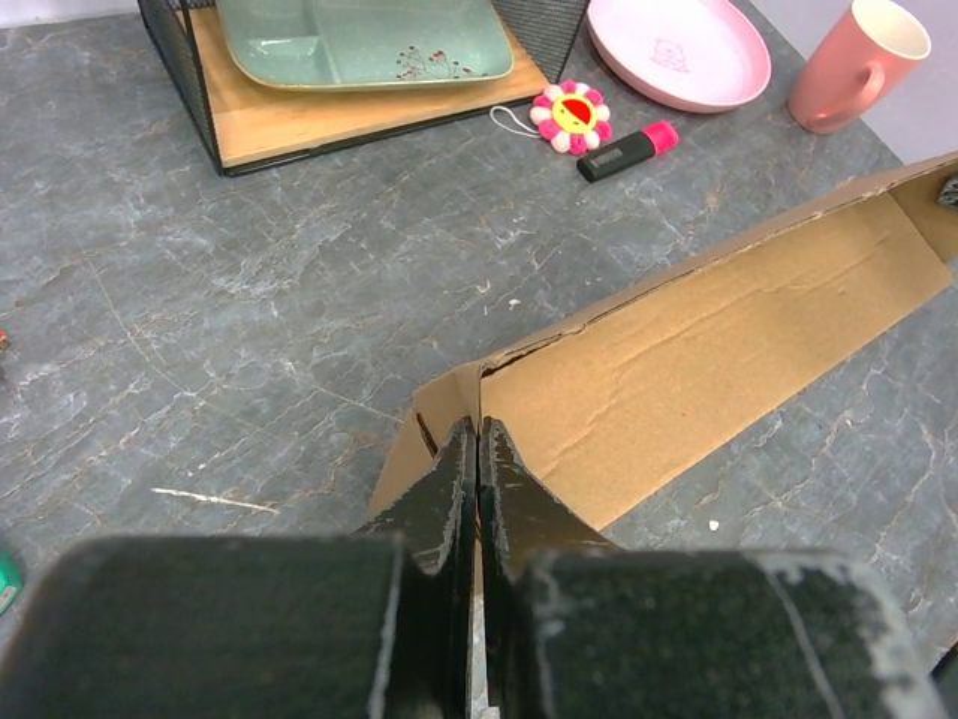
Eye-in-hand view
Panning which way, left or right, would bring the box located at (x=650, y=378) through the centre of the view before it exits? right
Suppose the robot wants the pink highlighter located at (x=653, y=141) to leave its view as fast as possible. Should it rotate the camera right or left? left
